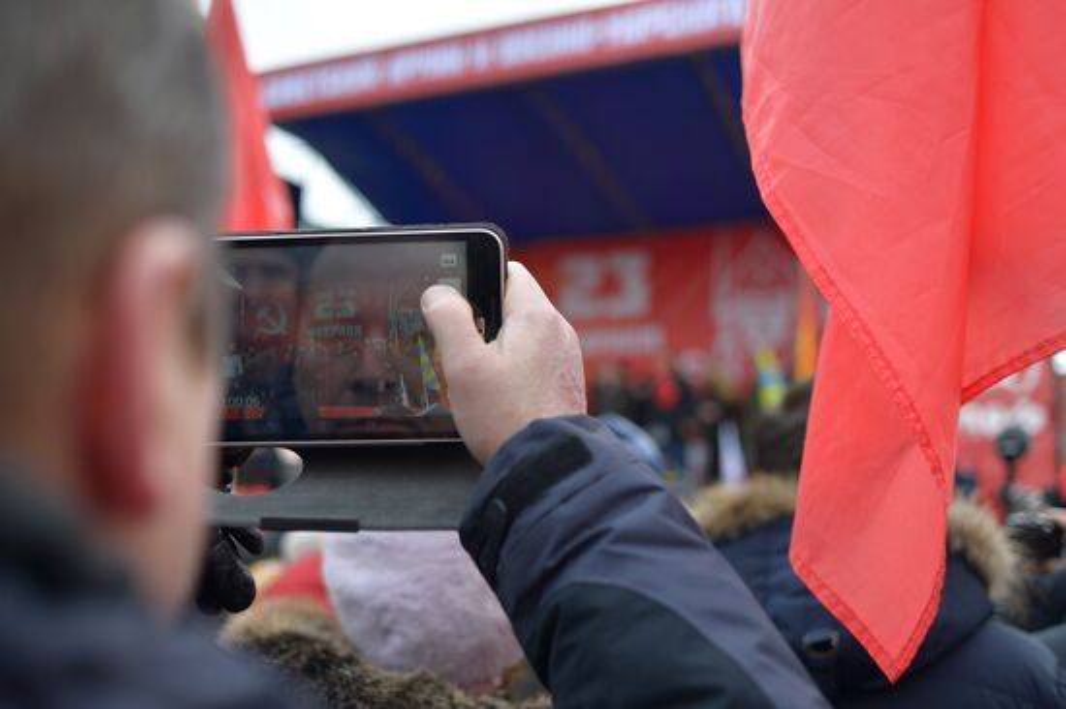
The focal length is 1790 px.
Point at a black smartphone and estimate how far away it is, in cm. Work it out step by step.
Pixel: (347, 332)
Endpoints: (225, 392), (506, 254)
Apparent span = sqrt((506 - 225)^2 + (392 - 254)^2) = 313 px
Actual span ≈ 11.0 cm
Distance = focal length * actual span / apparent span = 1790 * 11.0 / 313 = 62.9 cm
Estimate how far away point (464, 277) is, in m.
0.62
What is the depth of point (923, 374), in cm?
73.9
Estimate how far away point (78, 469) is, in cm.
46.0
